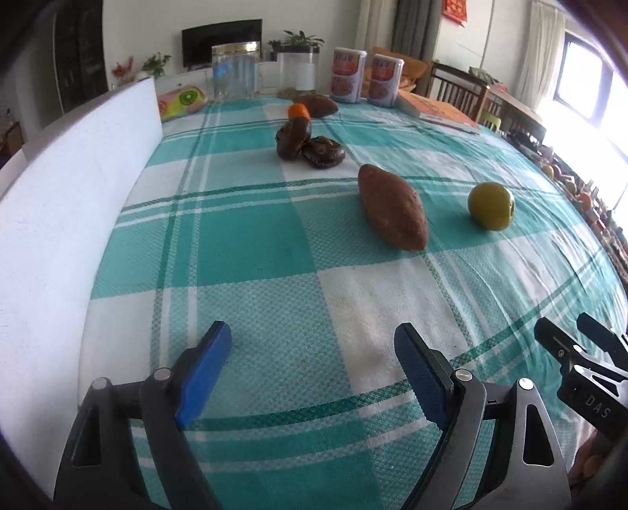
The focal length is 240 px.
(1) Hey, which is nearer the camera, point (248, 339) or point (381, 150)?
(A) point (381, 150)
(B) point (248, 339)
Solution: (B) point (248, 339)
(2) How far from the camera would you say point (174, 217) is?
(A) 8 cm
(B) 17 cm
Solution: (B) 17 cm
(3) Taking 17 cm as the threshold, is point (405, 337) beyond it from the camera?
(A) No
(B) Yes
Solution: (A) No
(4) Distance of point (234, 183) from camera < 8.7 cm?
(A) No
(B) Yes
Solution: (A) No
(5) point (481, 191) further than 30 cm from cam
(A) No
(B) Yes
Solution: (A) No
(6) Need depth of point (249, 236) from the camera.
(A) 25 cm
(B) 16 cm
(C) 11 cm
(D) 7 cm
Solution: (B) 16 cm
